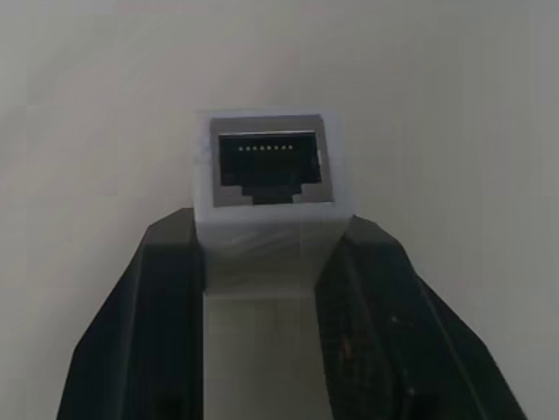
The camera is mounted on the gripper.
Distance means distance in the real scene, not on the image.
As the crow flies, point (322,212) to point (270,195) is 0.3in.
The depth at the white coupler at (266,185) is 3.1in.
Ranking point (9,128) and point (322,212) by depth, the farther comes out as point (9,128).
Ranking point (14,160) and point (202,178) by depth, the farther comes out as point (14,160).
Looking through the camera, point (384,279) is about 3.0in away.
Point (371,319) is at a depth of 2.8in.
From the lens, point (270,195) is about 3.1in away.
